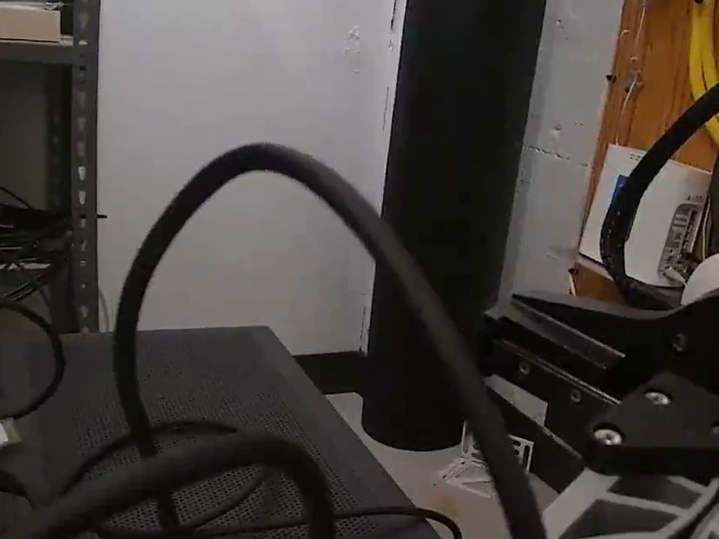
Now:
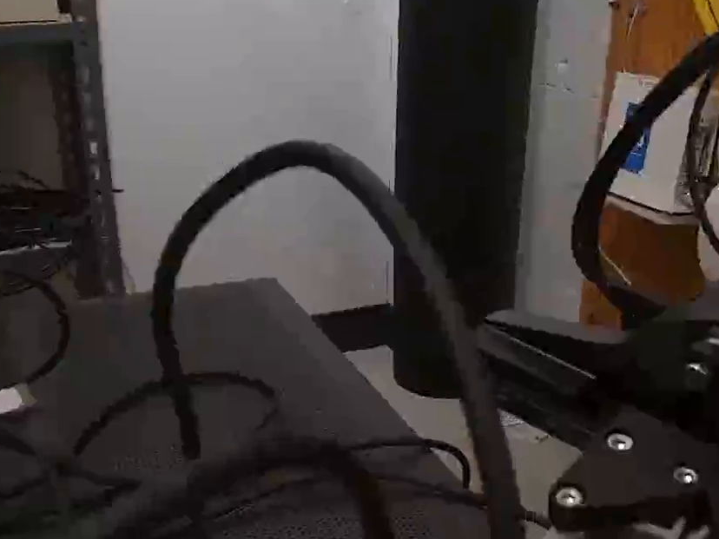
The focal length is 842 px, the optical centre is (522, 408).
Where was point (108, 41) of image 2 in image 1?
[106, 66]
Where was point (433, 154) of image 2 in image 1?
[422, 207]
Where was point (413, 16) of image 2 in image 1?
[413, 72]
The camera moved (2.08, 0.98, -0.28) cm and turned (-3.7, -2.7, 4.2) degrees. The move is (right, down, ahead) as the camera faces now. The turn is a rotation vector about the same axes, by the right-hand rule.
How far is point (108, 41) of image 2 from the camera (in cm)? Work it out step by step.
In image 1: (106, 66)
Lens distortion: too large to triangulate
Depth ≈ 148.6 cm
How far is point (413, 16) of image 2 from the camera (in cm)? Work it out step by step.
In image 1: (413, 72)
Lens distortion: too large to triangulate
Depth ≈ 161.6 cm
